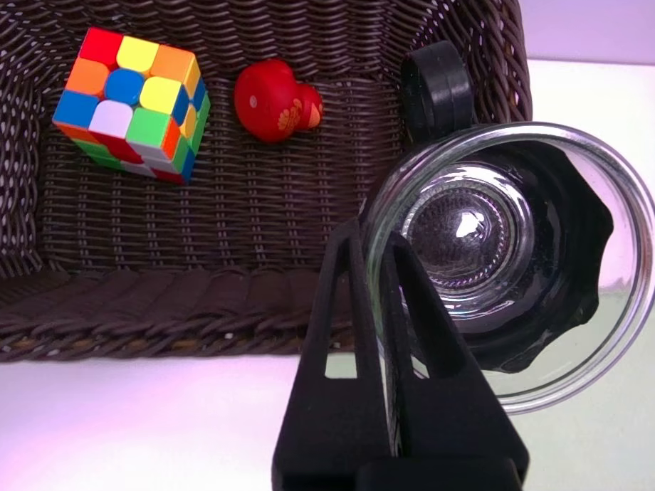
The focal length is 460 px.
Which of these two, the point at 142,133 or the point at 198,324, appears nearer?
the point at 198,324

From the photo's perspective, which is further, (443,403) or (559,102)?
(559,102)

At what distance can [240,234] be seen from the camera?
281 millimetres

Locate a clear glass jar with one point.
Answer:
(515, 263)

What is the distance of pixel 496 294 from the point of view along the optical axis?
5.25 inches

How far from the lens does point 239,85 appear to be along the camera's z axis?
273 mm

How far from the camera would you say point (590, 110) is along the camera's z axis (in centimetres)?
32.4

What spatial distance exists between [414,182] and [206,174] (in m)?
0.203

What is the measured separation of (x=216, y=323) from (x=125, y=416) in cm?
13.3

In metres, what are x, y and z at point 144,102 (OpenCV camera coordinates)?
(-0.091, -0.071, 0.229)

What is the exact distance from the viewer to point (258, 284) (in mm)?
245

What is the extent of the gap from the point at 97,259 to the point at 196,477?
142 millimetres

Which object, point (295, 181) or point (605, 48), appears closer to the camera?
point (295, 181)

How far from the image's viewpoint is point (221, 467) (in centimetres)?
26.7

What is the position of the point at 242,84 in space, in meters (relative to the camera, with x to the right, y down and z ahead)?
(-0.050, -0.095, 0.272)

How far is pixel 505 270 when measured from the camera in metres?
0.134

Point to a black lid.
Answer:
[437, 86]

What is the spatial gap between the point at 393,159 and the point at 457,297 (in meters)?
0.175

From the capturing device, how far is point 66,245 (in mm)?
275
